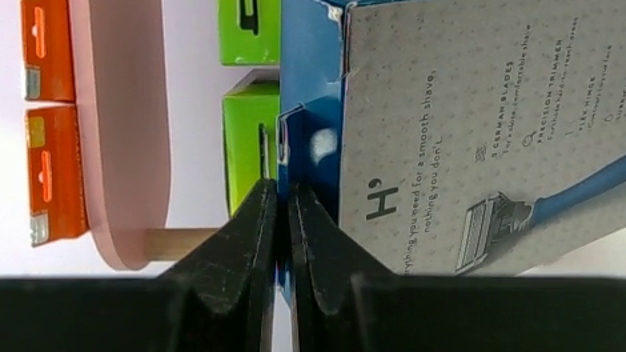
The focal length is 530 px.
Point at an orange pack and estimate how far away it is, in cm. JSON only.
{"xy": [57, 206], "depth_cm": 37.6}
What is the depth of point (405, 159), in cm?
13.7
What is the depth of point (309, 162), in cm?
13.5
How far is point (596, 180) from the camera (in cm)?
18.8
